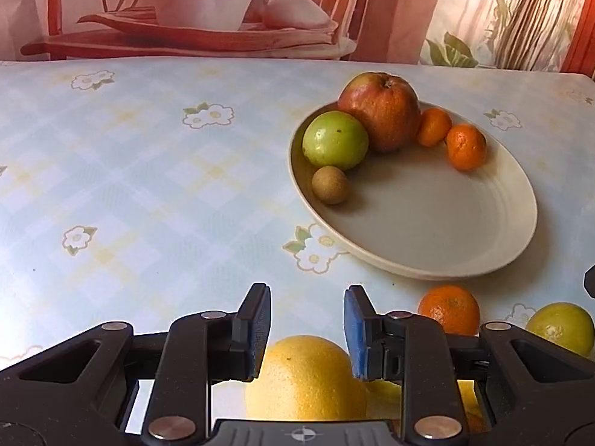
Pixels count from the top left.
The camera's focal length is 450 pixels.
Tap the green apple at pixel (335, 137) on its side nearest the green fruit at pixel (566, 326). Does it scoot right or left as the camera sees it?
Left.

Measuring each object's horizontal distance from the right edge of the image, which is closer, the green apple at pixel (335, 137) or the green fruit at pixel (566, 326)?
The green fruit.

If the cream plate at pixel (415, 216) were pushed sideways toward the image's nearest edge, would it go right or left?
Right.

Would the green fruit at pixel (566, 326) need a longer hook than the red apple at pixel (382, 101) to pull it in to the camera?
No.

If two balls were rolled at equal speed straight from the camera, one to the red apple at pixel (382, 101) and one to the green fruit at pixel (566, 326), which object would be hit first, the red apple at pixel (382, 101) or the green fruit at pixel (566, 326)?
The green fruit.

